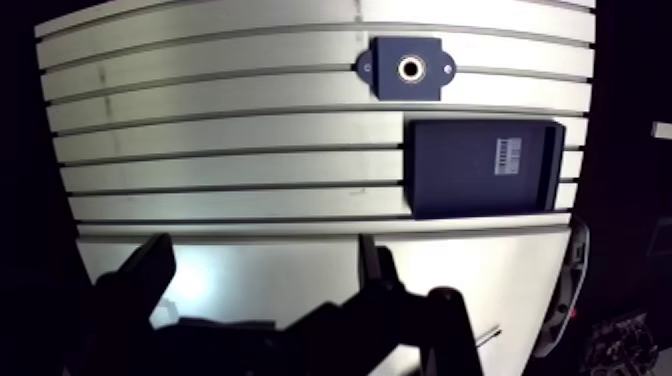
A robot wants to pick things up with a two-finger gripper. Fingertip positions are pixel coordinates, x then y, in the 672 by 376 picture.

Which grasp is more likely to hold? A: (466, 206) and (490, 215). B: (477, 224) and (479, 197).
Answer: B

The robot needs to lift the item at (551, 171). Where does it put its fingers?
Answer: [[481, 138], [485, 106]]

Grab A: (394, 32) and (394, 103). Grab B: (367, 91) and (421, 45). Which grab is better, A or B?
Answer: A

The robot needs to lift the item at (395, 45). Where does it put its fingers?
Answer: [[397, 105], [398, 30]]

